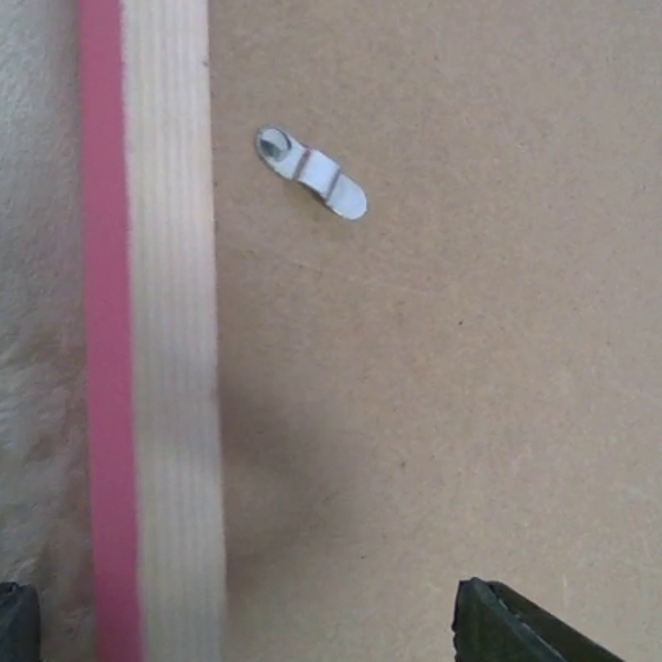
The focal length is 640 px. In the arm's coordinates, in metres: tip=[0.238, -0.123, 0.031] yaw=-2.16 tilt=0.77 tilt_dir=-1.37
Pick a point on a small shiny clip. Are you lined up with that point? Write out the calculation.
Small shiny clip: pixel (299, 164)
Spot straight below the gripper: (201, 601)
Gap right in the picture ≈ 0.023 m
Gap up in the picture ≈ 0.080 m
Picture right, in the arm's axes = (cos(yaw), sin(yaw)) = (cos(-2.16), sin(-2.16)) = (-0.556, -0.831)
Picture up, in the arm's axes = (-sin(yaw), cos(yaw)) = (0.831, -0.556)
Move = gap right × picture right + gap up × picture up = 0.023 × (-0.556, -0.831) + 0.080 × (0.831, -0.556) = (0.054, -0.064) m
New position = tip + move = (0.238, -0.123) + (0.054, -0.064) = (0.292, -0.187) m
Length of the move = √(0.054² + (-0.064)²) = 0.084 m
Lined up (within 0.02 m)? 0.084 ≥ 0.02, so no
